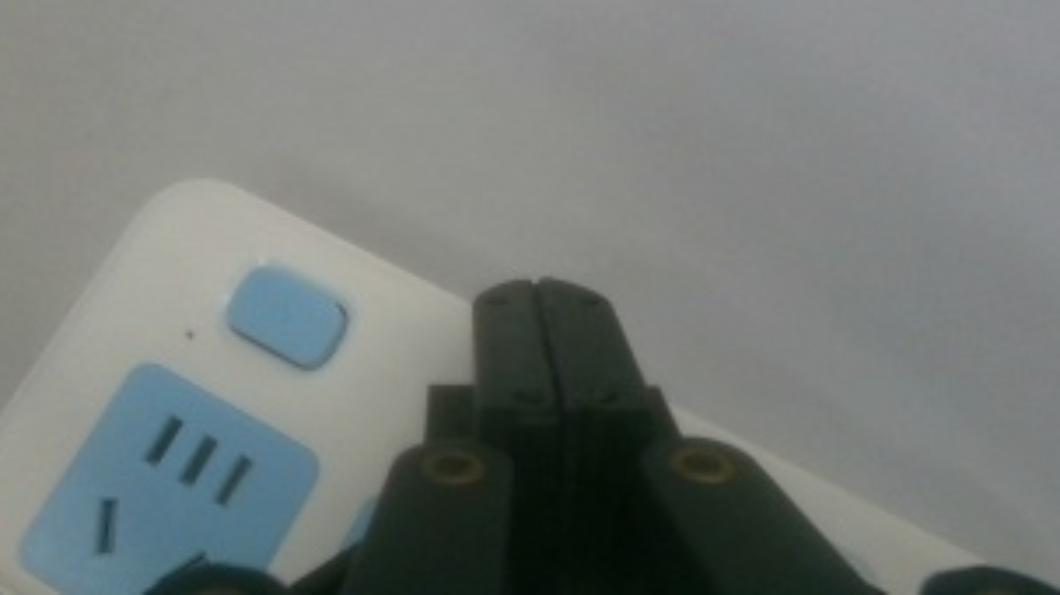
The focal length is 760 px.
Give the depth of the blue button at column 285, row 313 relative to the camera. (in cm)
About 11.9 centimeters
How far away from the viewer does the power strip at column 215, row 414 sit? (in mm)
About 115 millimeters
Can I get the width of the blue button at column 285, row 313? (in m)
About 0.012 meters
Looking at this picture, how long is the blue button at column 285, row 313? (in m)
About 0.019 meters
